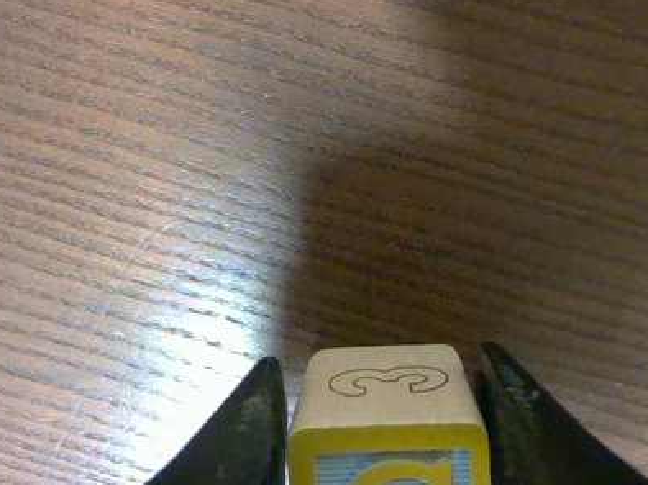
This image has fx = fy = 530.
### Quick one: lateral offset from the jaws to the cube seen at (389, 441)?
0.4 centimeters right.

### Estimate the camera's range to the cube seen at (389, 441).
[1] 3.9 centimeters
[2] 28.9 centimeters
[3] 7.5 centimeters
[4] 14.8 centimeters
3

